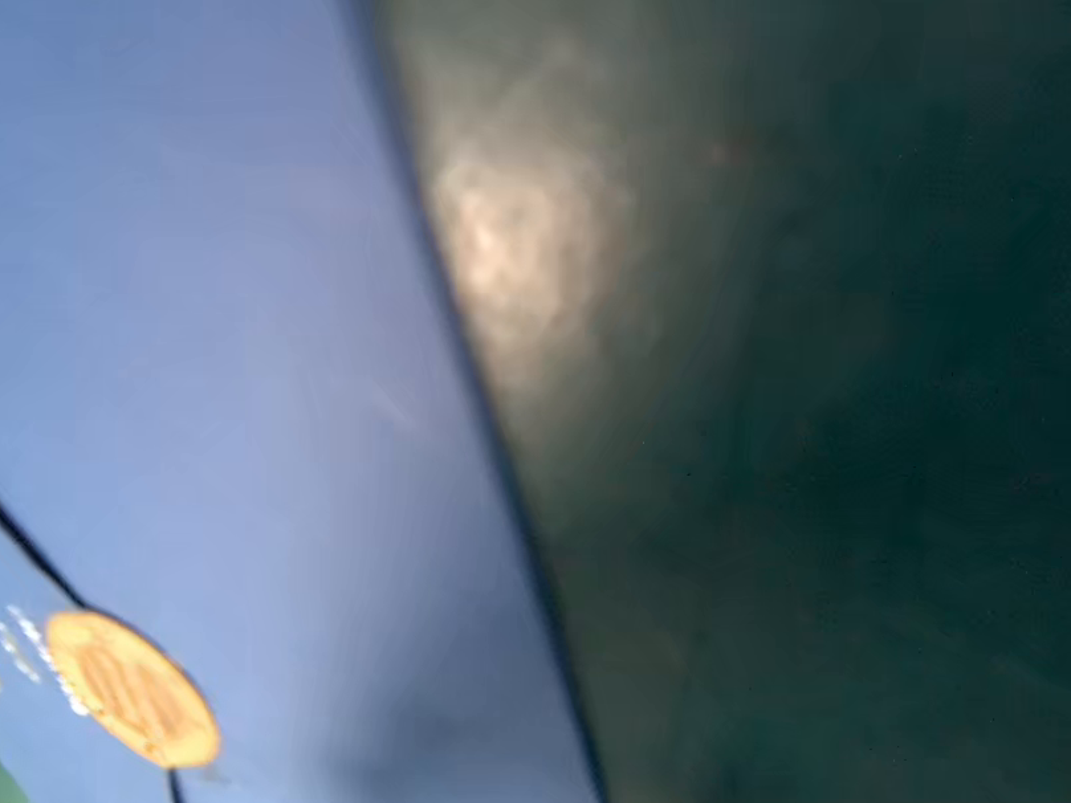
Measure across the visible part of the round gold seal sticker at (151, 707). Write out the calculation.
Real span: about 2.7 cm
Opposite edges: (57, 613), (206, 762)
Span in pixels = sqrt((206 - 57)^2 + (762 - 613)^2) = 211 px
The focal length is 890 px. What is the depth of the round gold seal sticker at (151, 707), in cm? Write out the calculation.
Depth = focal length * real span / span in pixels = 890 * 2.7 / 211 = 11.4 cm
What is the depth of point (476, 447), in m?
0.067
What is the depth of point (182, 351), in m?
0.075
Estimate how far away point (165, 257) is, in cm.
6.9
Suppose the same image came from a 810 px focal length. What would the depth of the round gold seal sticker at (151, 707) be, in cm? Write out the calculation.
Depth = focal length * real span / span in pixels = 810 * 2.7 / 211 = 10.4 cm
